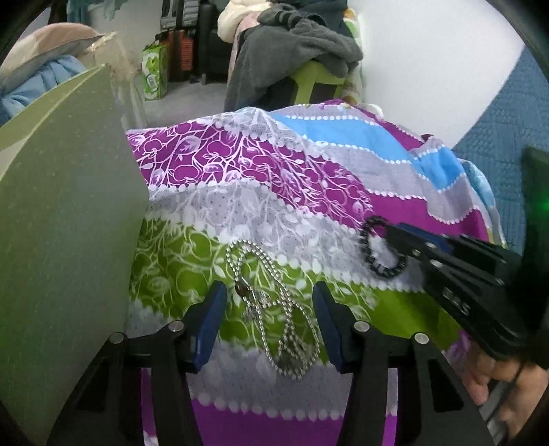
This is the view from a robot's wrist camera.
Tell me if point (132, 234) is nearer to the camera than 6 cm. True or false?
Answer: false
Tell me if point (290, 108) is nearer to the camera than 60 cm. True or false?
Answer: true
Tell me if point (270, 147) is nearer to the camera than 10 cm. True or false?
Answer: false
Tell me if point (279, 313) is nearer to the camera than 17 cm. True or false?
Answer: true
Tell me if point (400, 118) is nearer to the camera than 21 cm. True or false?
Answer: false
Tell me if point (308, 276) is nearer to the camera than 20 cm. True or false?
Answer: true
